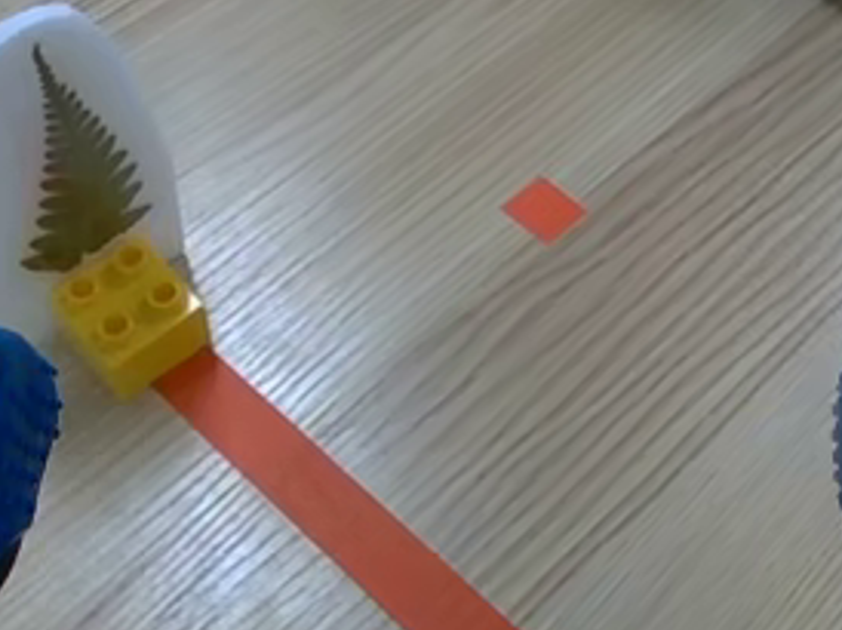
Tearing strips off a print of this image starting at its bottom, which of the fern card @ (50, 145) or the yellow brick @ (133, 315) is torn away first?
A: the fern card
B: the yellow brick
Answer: B
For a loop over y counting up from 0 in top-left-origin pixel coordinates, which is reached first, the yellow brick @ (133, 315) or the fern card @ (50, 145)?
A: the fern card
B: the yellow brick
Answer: A
